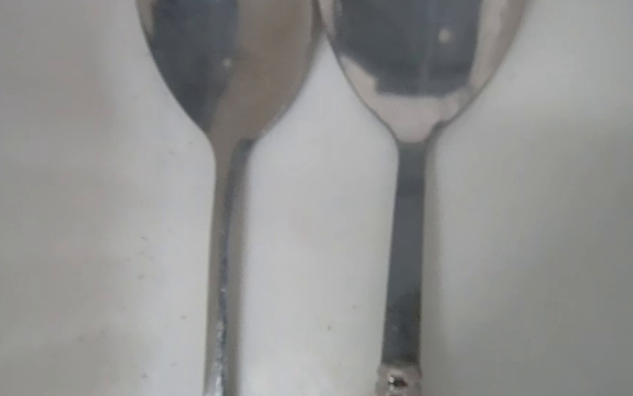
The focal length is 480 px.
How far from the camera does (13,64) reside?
8.7cm

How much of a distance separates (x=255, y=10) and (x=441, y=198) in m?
0.045

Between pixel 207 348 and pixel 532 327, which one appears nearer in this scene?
pixel 532 327

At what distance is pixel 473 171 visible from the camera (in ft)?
0.279

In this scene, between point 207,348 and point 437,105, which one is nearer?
point 437,105

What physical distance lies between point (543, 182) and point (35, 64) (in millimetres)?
89

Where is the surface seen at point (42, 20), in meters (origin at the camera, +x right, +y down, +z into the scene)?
(-0.046, -0.028, 0.092)

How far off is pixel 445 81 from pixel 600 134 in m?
0.028

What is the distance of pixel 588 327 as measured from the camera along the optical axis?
0.078 metres

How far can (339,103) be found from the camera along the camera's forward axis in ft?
0.307

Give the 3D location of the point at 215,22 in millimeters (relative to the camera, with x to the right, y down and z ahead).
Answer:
(-16, -27, 88)

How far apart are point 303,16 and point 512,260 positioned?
55mm

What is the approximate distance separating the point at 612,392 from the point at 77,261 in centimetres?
10.1

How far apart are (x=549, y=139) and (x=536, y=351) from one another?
3.6 centimetres

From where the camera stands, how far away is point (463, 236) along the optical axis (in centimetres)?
8.6

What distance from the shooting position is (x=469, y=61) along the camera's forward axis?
78 mm

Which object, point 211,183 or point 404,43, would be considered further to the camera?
point 211,183

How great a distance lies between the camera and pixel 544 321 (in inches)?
3.19

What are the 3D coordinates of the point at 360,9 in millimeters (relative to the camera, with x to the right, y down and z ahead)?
(8, -29, 83)

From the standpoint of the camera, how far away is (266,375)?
9.9cm

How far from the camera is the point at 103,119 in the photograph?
0.098 meters
